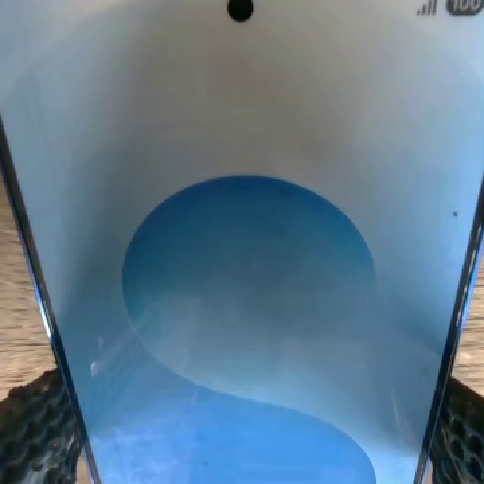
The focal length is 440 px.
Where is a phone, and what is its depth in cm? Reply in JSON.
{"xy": [252, 143], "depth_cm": 6.5}
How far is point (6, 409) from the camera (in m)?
0.072
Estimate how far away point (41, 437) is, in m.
0.076
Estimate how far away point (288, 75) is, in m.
0.061
